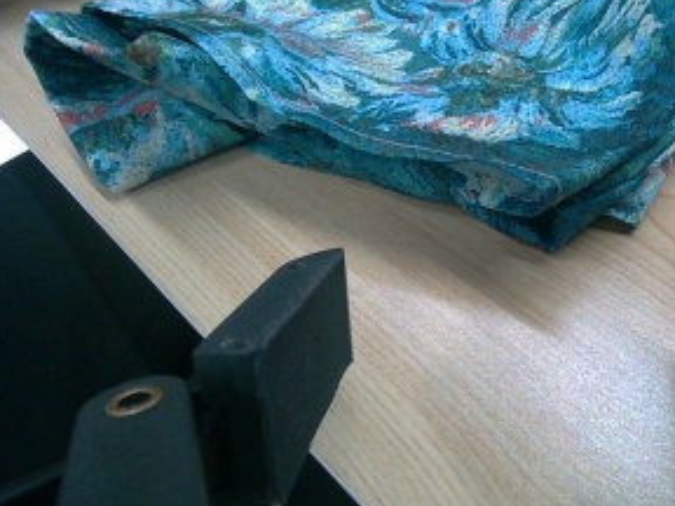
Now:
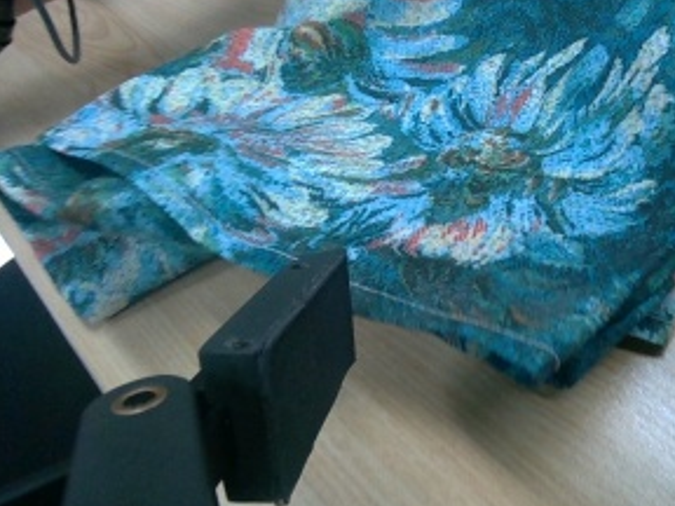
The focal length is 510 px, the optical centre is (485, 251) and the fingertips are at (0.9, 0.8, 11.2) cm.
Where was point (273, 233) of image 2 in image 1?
[314, 105]
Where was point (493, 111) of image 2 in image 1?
[503, 37]
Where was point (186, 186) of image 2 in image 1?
[241, 56]
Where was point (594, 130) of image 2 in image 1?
[592, 55]
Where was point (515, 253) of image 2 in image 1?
[522, 136]
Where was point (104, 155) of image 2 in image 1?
[163, 19]
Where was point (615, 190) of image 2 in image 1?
[607, 101]
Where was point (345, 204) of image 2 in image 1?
[375, 96]
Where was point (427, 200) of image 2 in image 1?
[445, 100]
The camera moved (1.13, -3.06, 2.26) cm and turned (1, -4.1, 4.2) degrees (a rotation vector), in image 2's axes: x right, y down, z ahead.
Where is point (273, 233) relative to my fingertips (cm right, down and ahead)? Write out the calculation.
In image 1: (314, 105)
Lens distortion: small
Corrected for the turn = (314, 105) rotated by (-1, 4.1, -4.2) degrees = (345, 129)
Shift in y = 129 - 233 = -104 px
Pixels from centre = 129 - 251 = -122 px
Depth = (focal length * move down - pixels from centre * move ahead) / shift = (510 * (-3.06) - (-122) * 2.26) / (-104) = (-1560.6 - (-275.72)) / (-104) = -1284.88 / (-104) = 12.4 cm
Right of the camera = (x - centre x) * depth / focal length = (273 - 485) * 12.4 / 510 = -5.2 cm
Down from the camera = (y - centre y) * depth / focal length = (233 - 251) * 12.4 / 510 = -0.4 cm
Offset = (right, down, depth) - fingertips = (-5.2, -0.4, 12.4) - (0.9, 0.8, 11.2) = (-6.1, -1.2, 1.2) cm
Between the fingers? no
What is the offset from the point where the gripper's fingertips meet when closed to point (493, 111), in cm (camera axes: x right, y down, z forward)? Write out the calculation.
In image 1: (503, 37)
Lens distortion: small
Corrected for the turn = (503, 37) rotated by (-1, 4.1, -4.2) degrees = (524, 44)
Shift in y = 44 - 111 = -67 px
Pixels from centre = 44 - 251 = -207 px
Depth = (focal length * move down - pixels from centre * move ahead) / shift = (510 * (-3.06) - (-207) * 2.26) / (-67) = (-1560.6 - (-467.82)) / (-67) = -1092.78 / (-67) = 16.3 cm
Right of the camera = (x - centre x) * depth / focal length = (493 - 485) * 16.3 / 510 = 0.3 cm
Down from the camera = (y - centre y) * depth / focal length = (111 - 251) * 16.3 / 510 = -4.5 cm
Offset = (right, down, depth) - fingertips = (0.3, -4.5, 16.3) - (0.9, 0.8, 11.2) = (-0.6, -5.3, 5.1) cm
Between the fingers? no
